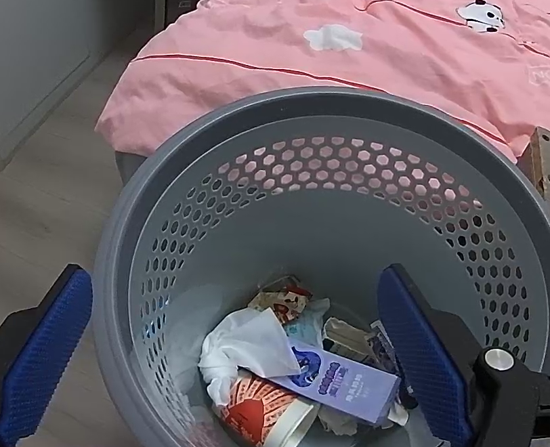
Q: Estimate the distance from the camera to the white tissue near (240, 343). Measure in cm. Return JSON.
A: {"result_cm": 36.7}
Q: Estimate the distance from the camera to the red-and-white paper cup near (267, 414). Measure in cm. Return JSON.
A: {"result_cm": 32.9}
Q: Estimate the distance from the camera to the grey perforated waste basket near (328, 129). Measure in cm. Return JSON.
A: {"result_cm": 28.5}
